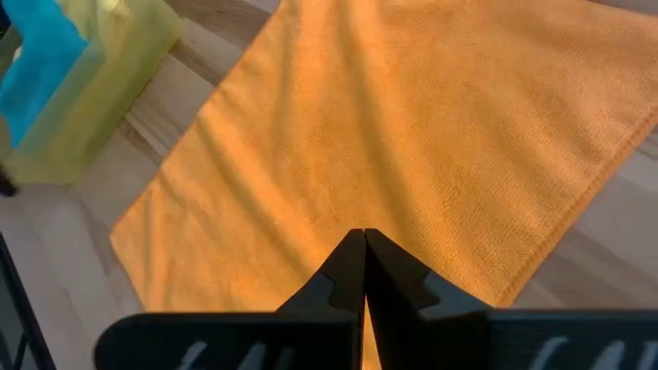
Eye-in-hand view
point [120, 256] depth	32 cm.
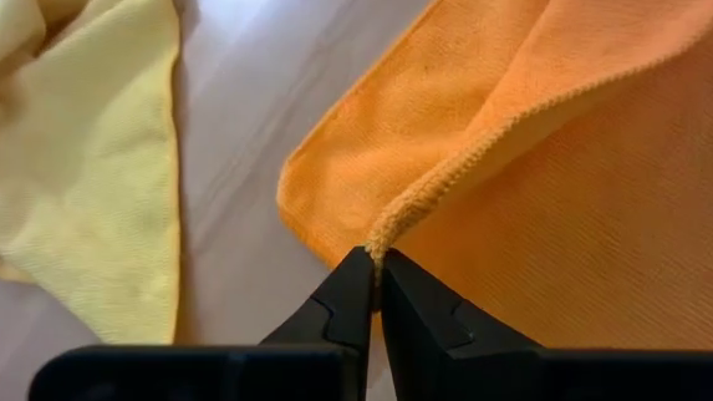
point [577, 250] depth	15 cm.
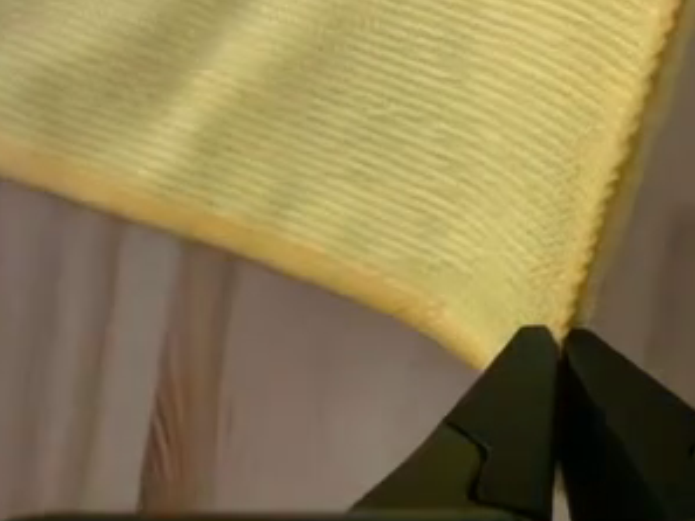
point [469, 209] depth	14 cm.
